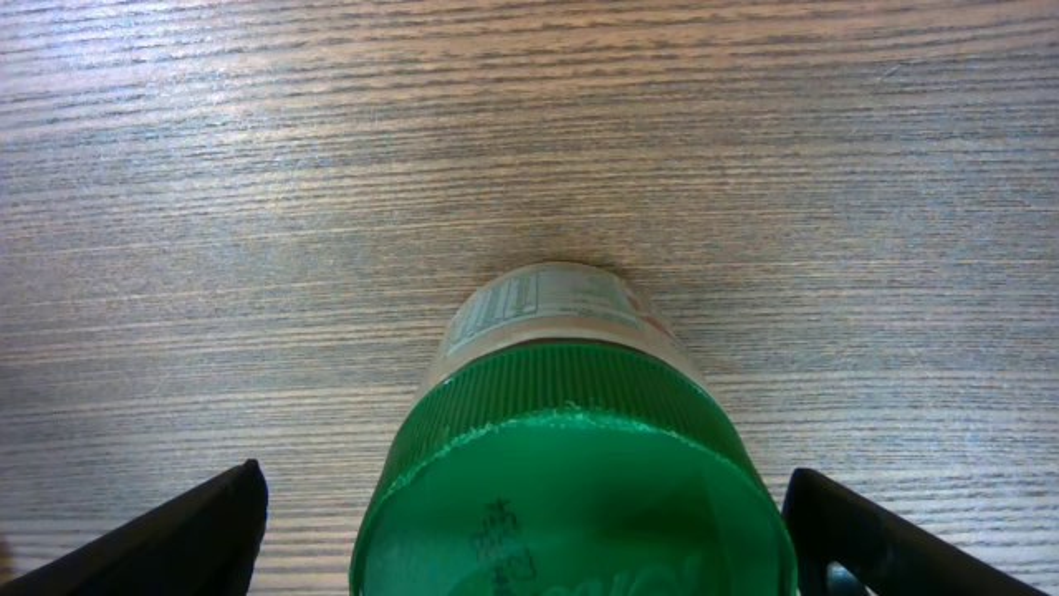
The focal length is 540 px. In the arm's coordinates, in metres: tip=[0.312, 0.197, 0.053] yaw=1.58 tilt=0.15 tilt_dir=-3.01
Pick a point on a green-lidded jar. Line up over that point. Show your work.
Green-lidded jar: pixel (571, 487)
Going straight down, the gripper lands at: (523, 494)
Error right in the image ≈ 0.007 m
Error up in the image ≈ 0.014 m
Image right, in the arm's axes = (cos(yaw), sin(yaw)) = (cos(1.58), sin(1.58)) = (-0.009, 1.000)
Image up, in the arm's axes = (-sin(yaw), cos(yaw)) = (-1.000, -0.009)
Move = error right × image right + error up × image up = 0.007 × (-0.009, 1.000) + 0.014 × (-1.000, -0.009) = (-0.014, 0.007) m
Goal = tip + move = (0.312, 0.197) + (-0.014, 0.007) = (0.298, 0.204) m
Length of the move = √((-0.014)² + 0.007²) = 0.016 m
Already lined up (within 0.02 m)? 0.016 < 0.02, so yes
